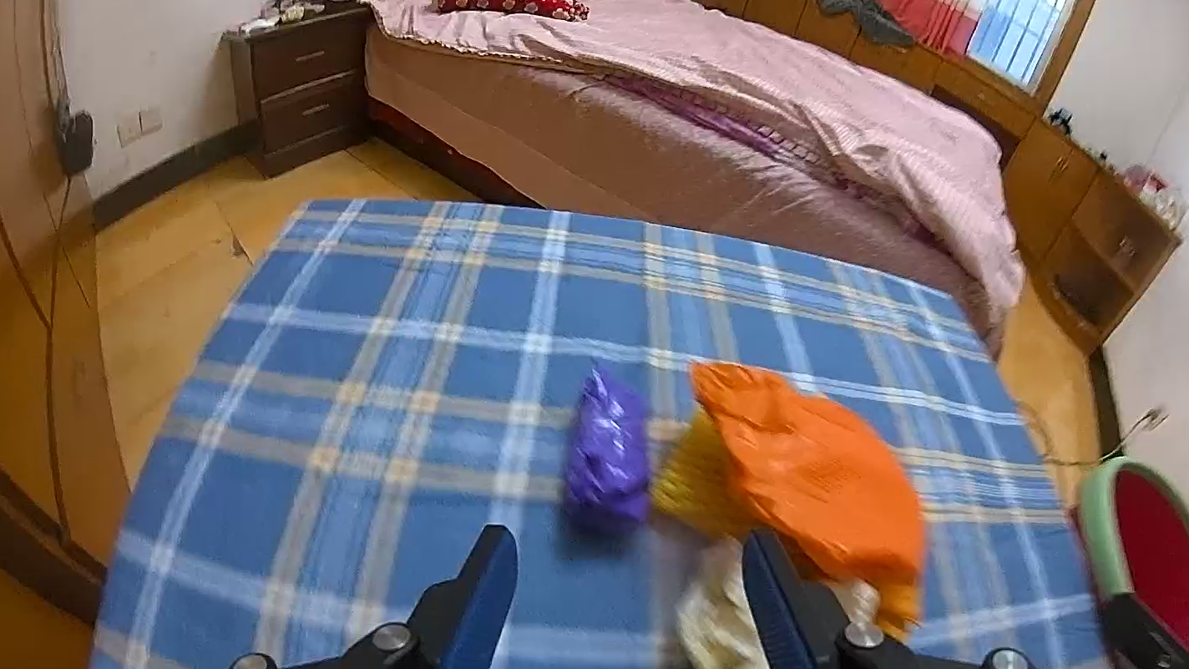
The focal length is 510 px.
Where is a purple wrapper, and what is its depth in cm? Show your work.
Pixel: (607, 451)
Edge pixels: (568, 446), (650, 452)
Span in the image = √((650 − 568)² + (452 − 446)²) = 82 px
Real span ≈ 3.3 cm
Distance = focal length × real span / span in the image = 510 × 3.3 / 82 = 20.5 cm
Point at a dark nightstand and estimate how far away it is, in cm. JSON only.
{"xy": [301, 88], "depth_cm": 110.7}
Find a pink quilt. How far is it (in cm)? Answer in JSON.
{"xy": [726, 79], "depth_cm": 84.3}
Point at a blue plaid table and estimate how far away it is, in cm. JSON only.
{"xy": [376, 388], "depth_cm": 22.5}
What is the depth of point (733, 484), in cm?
18.0
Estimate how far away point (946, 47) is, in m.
2.094
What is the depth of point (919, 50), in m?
2.075
